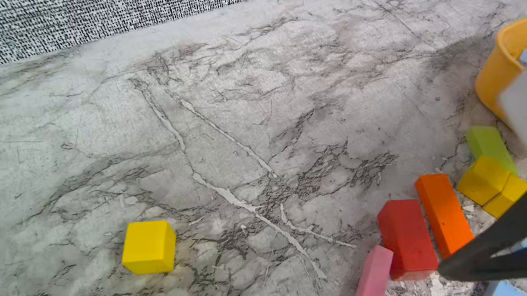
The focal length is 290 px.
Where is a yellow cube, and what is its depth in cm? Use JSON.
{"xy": [150, 238], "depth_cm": 21.6}
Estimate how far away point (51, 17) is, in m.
0.348
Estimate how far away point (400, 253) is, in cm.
23.0
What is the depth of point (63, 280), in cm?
22.3
